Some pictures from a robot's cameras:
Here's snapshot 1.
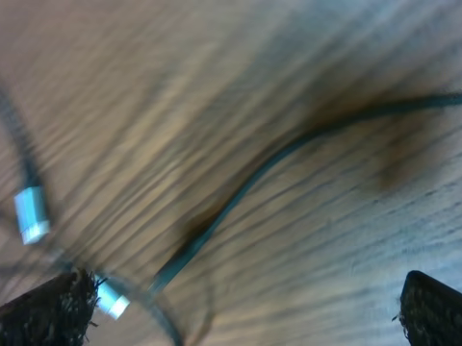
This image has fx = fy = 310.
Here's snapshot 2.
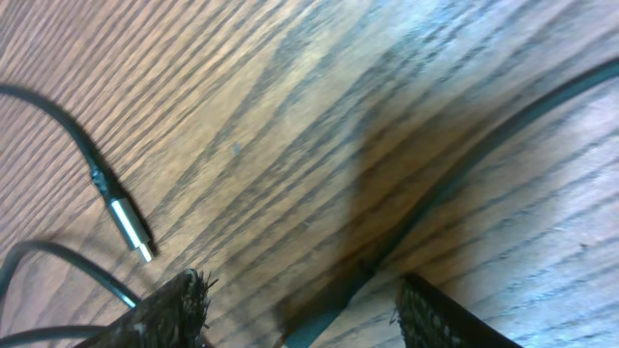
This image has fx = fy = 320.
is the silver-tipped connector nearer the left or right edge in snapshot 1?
left
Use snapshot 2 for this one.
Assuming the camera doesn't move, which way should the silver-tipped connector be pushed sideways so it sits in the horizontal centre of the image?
right
